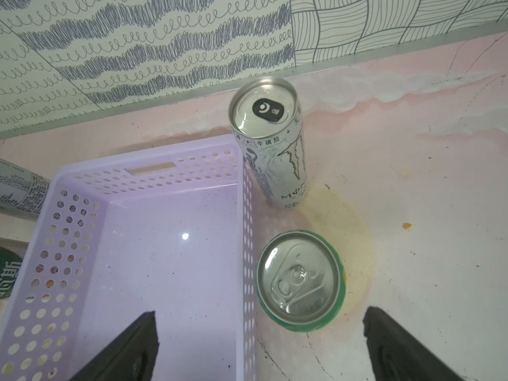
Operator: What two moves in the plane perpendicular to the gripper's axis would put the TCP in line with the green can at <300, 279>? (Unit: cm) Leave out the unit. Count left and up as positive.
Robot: (-2.6, -2.4)
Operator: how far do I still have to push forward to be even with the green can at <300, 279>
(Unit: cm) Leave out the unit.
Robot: 4.6
